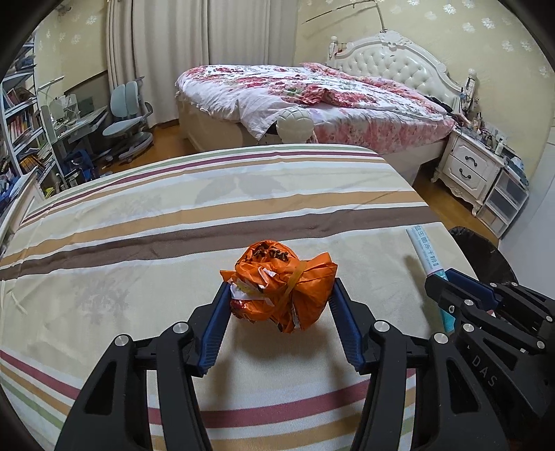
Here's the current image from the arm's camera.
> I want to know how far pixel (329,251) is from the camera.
17.3 centimetres
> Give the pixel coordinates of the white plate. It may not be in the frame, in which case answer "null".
null
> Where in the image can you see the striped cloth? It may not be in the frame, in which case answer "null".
(173,215)
